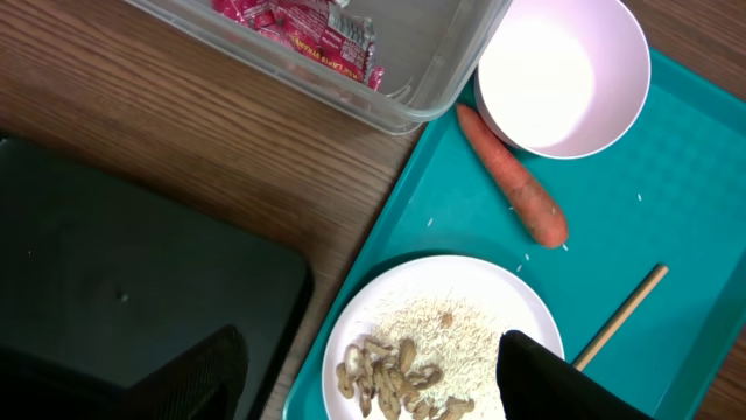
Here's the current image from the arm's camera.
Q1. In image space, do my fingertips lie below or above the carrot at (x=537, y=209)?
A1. The fingertips appear below the carrot at (x=537, y=209) in the shot.

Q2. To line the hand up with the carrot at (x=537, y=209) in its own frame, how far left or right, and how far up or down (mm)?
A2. To center the carrot at (x=537, y=209) on the tool axis, the gripper moves 121 millimeters right and 49 millimeters down.

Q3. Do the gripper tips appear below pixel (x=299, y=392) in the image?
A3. No.

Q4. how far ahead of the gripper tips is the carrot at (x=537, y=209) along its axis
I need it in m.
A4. 0.180 meters forward.

